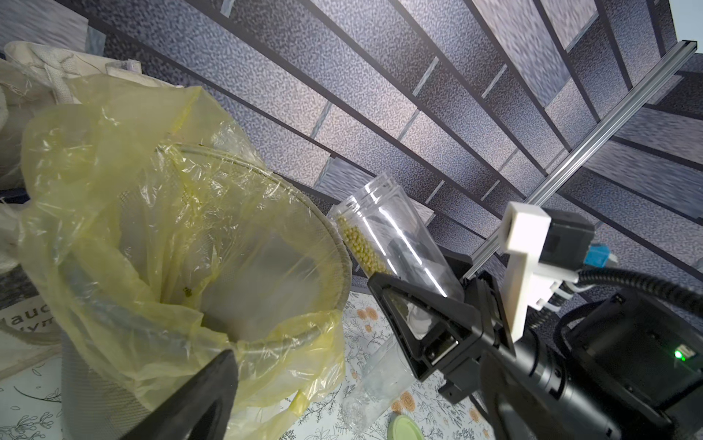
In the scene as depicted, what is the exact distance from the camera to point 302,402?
0.205 meters

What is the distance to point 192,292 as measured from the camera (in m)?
0.330

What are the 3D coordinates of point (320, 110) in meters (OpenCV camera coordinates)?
(-0.063, -0.185, 0.450)

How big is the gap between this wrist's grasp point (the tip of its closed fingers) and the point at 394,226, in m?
0.110

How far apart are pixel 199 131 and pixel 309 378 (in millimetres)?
246

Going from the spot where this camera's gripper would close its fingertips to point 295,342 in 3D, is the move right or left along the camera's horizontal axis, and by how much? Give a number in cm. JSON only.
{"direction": "left", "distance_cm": 4.0}

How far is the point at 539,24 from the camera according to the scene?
49.2 cm

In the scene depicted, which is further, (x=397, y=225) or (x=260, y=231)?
(x=260, y=231)

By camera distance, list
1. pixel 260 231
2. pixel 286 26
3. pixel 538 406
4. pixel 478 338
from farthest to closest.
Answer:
pixel 286 26
pixel 260 231
pixel 478 338
pixel 538 406

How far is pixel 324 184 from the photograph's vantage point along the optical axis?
53.9 cm

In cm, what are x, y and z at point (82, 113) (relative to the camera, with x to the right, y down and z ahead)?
(-15.2, -5.5, 13.7)

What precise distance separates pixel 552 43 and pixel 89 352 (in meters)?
0.800

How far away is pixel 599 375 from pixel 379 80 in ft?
1.507

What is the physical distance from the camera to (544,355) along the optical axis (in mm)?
180

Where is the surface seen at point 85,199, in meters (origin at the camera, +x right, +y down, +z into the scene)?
(-0.143, -0.009, 0.131)

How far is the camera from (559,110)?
62.9cm

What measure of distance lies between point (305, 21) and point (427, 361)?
43.8 centimetres

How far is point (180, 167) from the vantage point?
0.825 feet

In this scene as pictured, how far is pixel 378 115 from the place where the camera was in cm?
49.2

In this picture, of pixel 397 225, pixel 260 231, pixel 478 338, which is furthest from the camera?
pixel 260 231

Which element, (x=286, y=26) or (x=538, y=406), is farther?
(x=286, y=26)

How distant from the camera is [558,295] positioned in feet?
0.626

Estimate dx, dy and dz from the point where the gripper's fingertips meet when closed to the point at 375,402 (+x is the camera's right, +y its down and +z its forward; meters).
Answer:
(0.039, 0.278, 0.375)

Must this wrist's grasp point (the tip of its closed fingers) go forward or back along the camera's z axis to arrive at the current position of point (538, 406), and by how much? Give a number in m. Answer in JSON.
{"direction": "back", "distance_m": 0.029}

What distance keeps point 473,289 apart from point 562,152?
75.5 centimetres

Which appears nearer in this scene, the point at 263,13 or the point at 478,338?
the point at 478,338

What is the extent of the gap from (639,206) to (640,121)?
22.3 cm
